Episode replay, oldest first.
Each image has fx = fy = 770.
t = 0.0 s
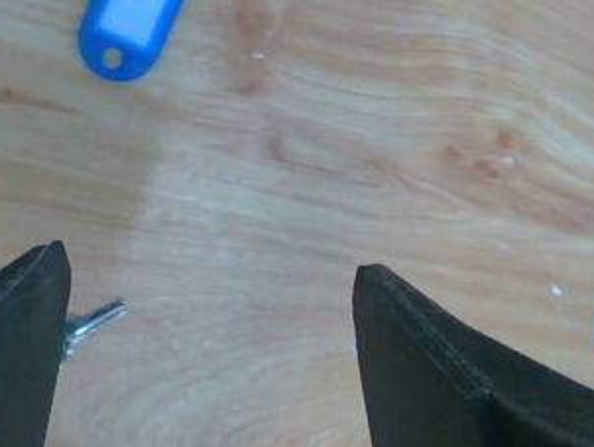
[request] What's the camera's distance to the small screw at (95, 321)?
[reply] Roughly 21.5 cm.
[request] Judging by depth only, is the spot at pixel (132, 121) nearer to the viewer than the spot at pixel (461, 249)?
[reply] yes
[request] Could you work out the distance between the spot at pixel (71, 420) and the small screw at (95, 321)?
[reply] Just about 3.1 cm.
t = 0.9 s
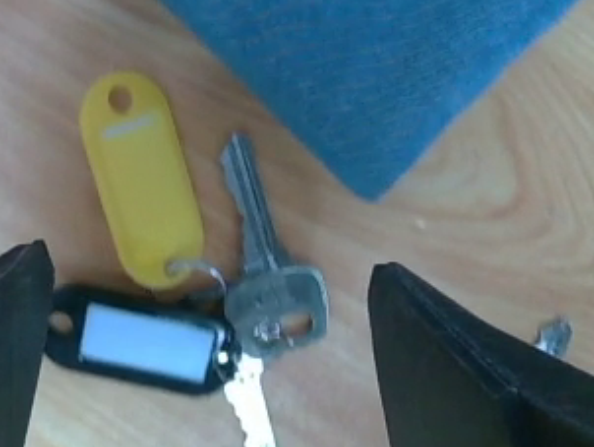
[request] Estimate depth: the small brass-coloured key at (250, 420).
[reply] 19.1 cm.
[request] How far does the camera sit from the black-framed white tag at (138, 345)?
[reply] The camera is 17.7 cm from the black-framed white tag at (138, 345).
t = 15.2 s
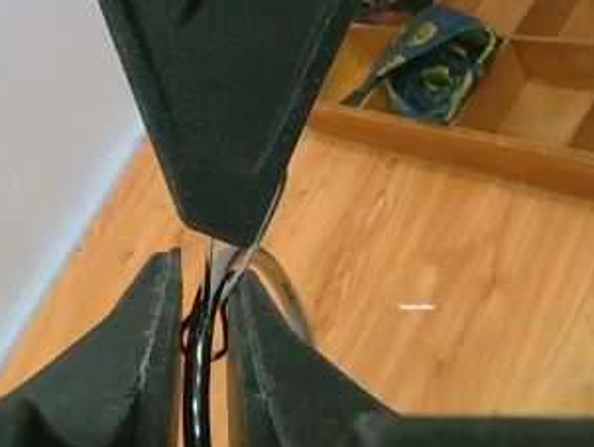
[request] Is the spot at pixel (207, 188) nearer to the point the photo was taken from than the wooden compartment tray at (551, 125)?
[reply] yes
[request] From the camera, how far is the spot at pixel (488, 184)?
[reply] The depth is 56.8 cm.
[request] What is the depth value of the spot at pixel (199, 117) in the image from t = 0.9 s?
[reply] Looks like 17.3 cm.
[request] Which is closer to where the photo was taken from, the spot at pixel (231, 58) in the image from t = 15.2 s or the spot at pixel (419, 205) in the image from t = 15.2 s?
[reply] The spot at pixel (231, 58) in the image from t = 15.2 s, by the look of it.
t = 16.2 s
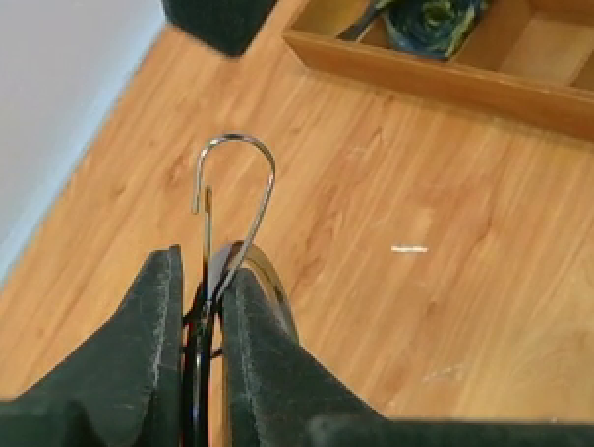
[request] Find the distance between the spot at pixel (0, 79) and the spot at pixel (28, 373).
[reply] ~29.2 cm
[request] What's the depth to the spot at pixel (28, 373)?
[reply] That's 66.7 cm.
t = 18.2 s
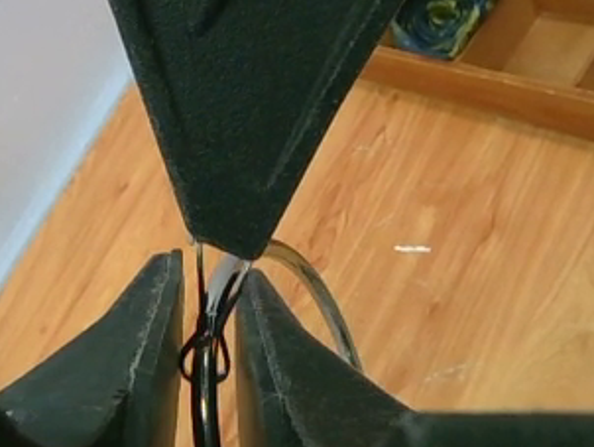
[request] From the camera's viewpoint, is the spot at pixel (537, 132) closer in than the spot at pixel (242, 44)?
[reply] no
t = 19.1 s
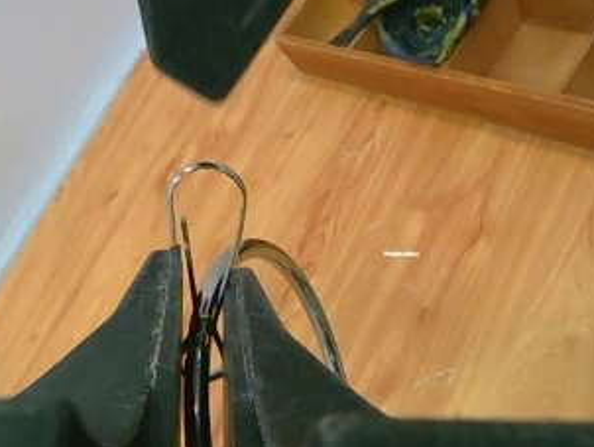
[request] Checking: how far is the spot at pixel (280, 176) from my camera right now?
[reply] Close to 62.6 cm.
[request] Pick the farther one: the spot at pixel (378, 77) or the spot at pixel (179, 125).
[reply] My answer is the spot at pixel (179, 125).
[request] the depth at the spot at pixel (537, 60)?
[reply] Estimated at 54.9 cm.
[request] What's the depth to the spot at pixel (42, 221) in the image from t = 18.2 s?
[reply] I'd say 77.5 cm.
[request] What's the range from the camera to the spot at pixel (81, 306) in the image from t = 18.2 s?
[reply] Depth: 67.6 cm.
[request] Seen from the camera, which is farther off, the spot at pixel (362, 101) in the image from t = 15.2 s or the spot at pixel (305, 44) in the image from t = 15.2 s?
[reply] That would be the spot at pixel (362, 101) in the image from t = 15.2 s.
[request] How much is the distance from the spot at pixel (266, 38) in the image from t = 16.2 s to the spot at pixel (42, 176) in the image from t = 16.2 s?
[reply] Just about 28.1 cm.
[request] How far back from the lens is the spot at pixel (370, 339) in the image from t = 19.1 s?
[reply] The camera is 51.1 cm from the spot at pixel (370, 339) in the image from t = 19.1 s.
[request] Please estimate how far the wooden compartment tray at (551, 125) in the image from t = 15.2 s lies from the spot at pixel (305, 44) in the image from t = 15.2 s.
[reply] I get 48.4 cm.
